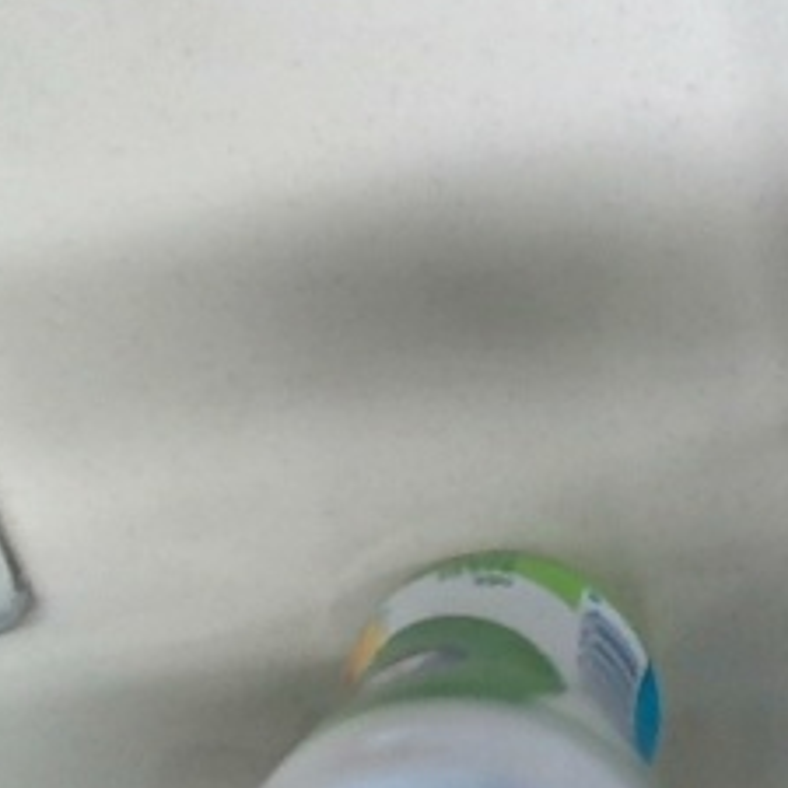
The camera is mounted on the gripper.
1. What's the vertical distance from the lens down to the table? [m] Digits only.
0.199
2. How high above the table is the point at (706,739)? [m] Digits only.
0.000
